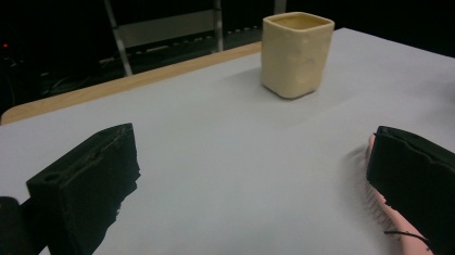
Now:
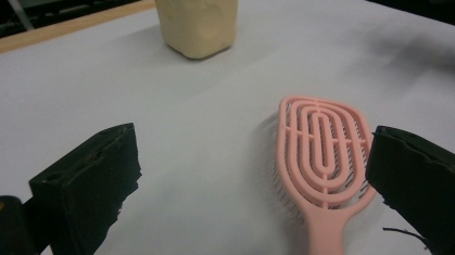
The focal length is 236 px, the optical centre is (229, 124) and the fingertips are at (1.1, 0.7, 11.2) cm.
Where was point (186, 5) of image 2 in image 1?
[289, 58]
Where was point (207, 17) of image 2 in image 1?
[304, 67]
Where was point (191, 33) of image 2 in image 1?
[289, 78]
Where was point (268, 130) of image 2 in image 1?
[355, 160]
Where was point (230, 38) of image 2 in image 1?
[317, 83]
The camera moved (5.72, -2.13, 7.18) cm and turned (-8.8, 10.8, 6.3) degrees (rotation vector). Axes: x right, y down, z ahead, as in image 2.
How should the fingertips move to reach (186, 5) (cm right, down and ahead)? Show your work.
In image 1: (289, 58)
Lens distortion: small
With the camera's turn undone = (289, 58) rotated by (8.8, -10.8, -6.3) degrees = (236, 15)
Disparity in x = 236 - 186 = 50 px
Pixels from centre = 236 - 229 = 7 px
Depth = (focal length * move right - pixels from centre * move ahead) / disparity = (236 * 5.72 - 7 * 7.18) / 50 = (1349.92 - 50.26) / 50 = 1299.66 / 50 = 26.0 cm
Right of the camera = (x - centre x) * depth / focal length = (186 - 229) * 26.0 / 236 = -4.7 cm
Down from the camera = (y - centre y) * depth / focal length = (5 - 124) * 26.0 / 236 = -13.1 cm
From the fingertips = (right, down, depth) - fingertips = (-4.7, -13.1, 26.0) - (1.1, 0.7, 11.2) = (-5.8, -13.8, 14.8) cm
Between the fingers? no
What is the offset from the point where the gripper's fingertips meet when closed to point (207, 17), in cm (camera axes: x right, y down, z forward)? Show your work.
In image 1: (304, 67)
Lens distortion: small
With the camera's turn undone = (304, 67) rotated by (8.8, -10.8, -6.3) degrees = (251, 24)
Disparity in x = 251 - 207 = 44 px
Pixels from centre = 251 - 229 = 22 px
Depth = (focal length * move right - pixels from centre * move ahead) / disparity = (236 * 5.72 - 22 * 7.18) / 44 = (1349.92 - 157.96) / 44 = 1191.96 / 44 = 27.1 cm
Right of the camera = (x - centre x) * depth / focal length = (207 - 229) * 27.1 / 236 = -2.5 cm
Down from the camera = (y - centre y) * depth / focal length = (17 - 124) * 27.1 / 236 = -12.3 cm
From the fingertips = (right, down, depth) - fingertips = (-2.5, -12.3, 27.1) - (1.1, 0.7, 11.2) = (-3.6, -13.0, 15.9) cm
Between the fingers? no
